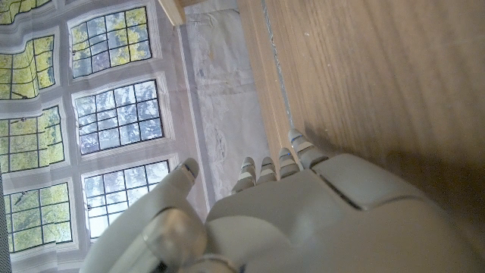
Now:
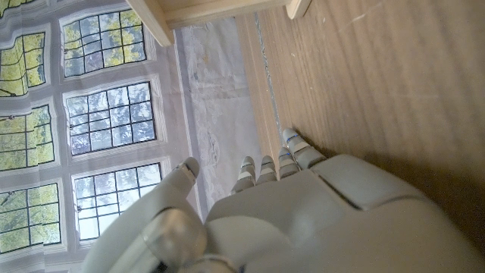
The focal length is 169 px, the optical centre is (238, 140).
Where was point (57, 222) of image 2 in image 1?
[68, 221]
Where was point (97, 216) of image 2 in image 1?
[107, 214]
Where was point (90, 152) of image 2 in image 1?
[99, 151]
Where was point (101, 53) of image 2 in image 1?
[107, 53]
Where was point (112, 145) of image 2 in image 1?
[120, 144]
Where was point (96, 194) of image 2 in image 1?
[106, 192]
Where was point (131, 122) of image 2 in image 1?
[138, 120]
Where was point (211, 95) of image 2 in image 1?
[217, 91]
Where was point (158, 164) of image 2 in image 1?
[166, 161]
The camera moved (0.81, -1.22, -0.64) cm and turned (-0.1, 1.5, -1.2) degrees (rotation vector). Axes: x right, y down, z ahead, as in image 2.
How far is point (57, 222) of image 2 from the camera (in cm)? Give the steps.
Same point in image 1: (68, 221)
Lens distortion: small, but non-square pixels can throw off triangulation
Depth by eye ≈ 51.8 cm
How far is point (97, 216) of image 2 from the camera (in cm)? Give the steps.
Same point in image 1: (107, 214)
Lens distortion: small, but non-square pixels can throw off triangulation
Depth by eye ≈ 50.2 cm
